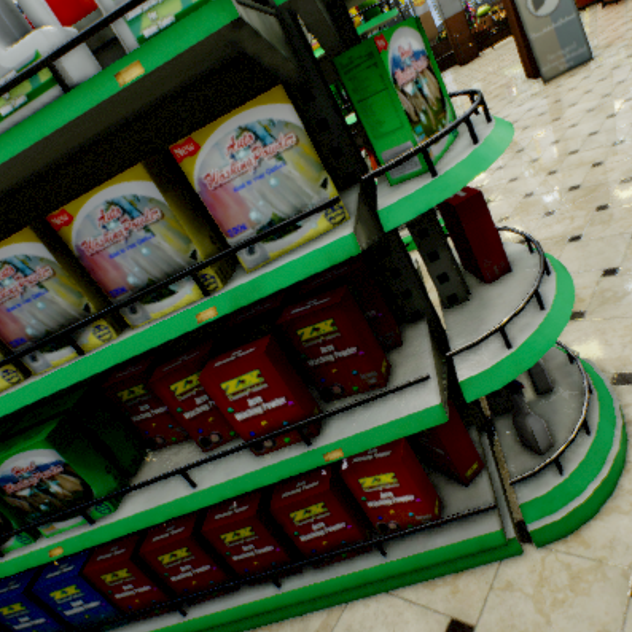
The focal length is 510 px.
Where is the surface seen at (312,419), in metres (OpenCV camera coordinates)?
(0.00, 0.33, 1.63)

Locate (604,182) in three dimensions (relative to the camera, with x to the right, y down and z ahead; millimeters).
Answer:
(2382, -1101, 4023)

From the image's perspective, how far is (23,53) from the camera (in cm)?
127

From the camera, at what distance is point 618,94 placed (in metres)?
5.83

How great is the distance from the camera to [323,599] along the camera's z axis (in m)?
2.00

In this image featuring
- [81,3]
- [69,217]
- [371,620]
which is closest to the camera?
[69,217]

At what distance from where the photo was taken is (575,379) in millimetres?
2150

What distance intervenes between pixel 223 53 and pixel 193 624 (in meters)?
2.14

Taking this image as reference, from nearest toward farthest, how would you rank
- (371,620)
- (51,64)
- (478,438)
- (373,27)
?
(51,64)
(371,620)
(478,438)
(373,27)

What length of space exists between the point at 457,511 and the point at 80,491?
1403mm

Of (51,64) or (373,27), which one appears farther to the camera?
(373,27)

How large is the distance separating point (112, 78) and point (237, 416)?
103cm

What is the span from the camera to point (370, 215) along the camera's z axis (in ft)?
5.80

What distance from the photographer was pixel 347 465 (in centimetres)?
188

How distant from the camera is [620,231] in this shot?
3.27m

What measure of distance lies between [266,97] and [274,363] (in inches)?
30.2

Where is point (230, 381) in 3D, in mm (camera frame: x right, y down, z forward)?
(-267, 209, 1652)

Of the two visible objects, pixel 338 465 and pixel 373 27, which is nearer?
pixel 338 465

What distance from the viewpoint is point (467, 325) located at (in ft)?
5.99

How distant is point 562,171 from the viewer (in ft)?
15.3

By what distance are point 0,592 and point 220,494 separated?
4.51ft

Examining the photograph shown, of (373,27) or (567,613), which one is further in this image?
(373,27)

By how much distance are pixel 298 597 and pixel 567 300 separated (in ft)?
4.97
